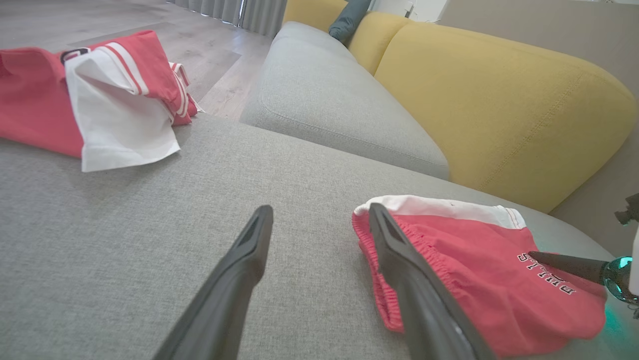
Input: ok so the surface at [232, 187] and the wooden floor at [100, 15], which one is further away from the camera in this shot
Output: the wooden floor at [100, 15]
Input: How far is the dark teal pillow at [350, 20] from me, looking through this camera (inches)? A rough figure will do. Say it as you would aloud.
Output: eighty inches
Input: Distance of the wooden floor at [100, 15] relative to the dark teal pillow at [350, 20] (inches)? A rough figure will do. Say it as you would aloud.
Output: seventy-five inches
